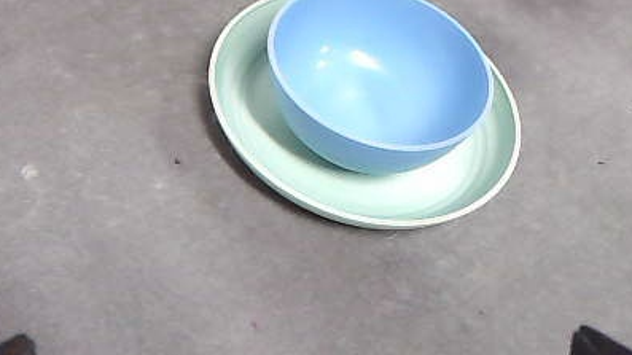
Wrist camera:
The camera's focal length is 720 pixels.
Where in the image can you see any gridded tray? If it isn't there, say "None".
None
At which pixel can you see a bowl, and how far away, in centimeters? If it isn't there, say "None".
(376, 75), 48.0 centimeters
